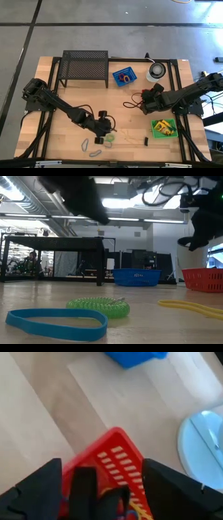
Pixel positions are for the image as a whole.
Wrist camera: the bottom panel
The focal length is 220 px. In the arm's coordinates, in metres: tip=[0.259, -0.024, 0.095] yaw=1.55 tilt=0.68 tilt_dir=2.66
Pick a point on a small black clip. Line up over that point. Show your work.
Small black clip: at (88, 506)
Where the gripper would land: (55, 476)
Error right in the image ~ 0.021 m
Error up in the image ~ -0.026 m
Image right, in the arm's axes = (cos(yaw), sin(yaw)) = (cos(1.55), sin(1.55)) = (0.021, 1.000)
Image up, in the arm's axes = (-sin(yaw), cos(yaw)) = (-1.000, 0.021)
Move = error right * image right + error up * image up = 0.021 * (0.021, 1.000) + (-0.026) * (-1.000, 0.021) = (0.026, 0.020) m
Goal = tip + move = (0.259, -0.024) + (0.026, 0.020) = (0.285, -0.004) m
Distance to move = sqrt(0.026**2 + 0.020**2) = 0.033 m
Lined up already (within 0.02 m)? 0.033 >= 0.02, so no
